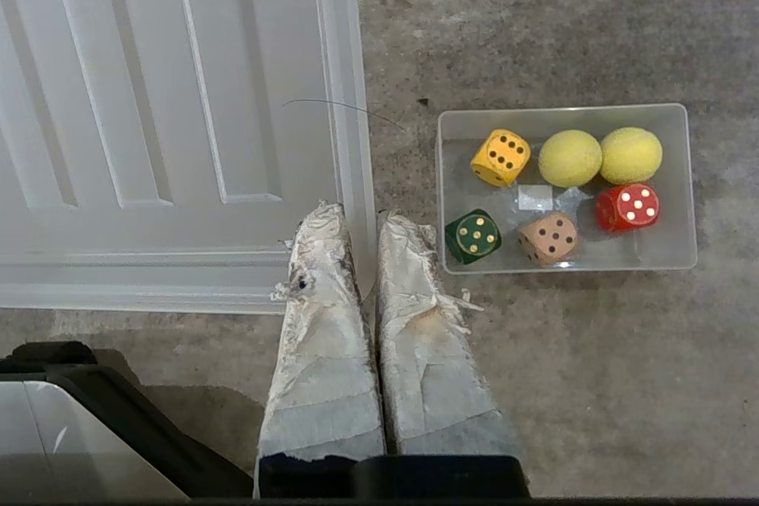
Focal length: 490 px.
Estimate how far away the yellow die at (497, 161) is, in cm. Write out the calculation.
Actual size ≈ 6.2 cm
Opposite edges: (484, 180), (518, 135)
Apparent size = √((518 − 484)² + (180 − 135)²) = 56 px
Distance = focal length × actual size ÷ apparent size = 490 × 6.2 ÷ 56 = 54.2 cm
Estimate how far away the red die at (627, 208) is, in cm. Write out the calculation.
Actual size ≈ 5.0 cm
Opposite edges: (623, 185), (631, 229)
Apparent size = √((631 − 623)² + (229 − 185)²) = 45 px
Distance = focal length × actual size ÷ apparent size = 490 × 5.0 ÷ 45 = 54.4 cm
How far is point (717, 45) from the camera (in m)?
0.609
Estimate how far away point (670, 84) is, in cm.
60.9
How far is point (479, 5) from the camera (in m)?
0.628
